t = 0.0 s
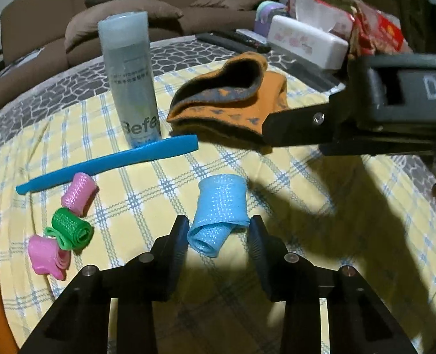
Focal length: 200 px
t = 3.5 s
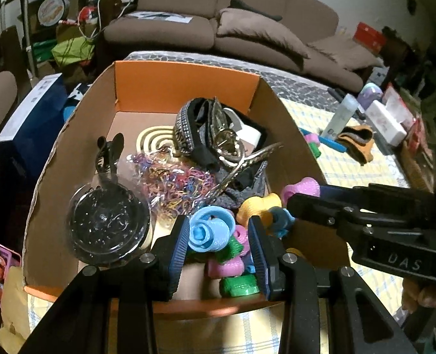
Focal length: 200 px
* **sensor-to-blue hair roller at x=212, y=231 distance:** 12 cm
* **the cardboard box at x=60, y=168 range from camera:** 13 cm
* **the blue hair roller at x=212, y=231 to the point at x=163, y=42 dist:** 101 cm
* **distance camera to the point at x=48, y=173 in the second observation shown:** 11 cm
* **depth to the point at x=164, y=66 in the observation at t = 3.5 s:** 25 cm
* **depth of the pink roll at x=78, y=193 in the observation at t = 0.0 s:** 12 cm
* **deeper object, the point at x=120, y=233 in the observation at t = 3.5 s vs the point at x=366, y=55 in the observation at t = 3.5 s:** The point at x=366, y=55 in the observation at t = 3.5 s
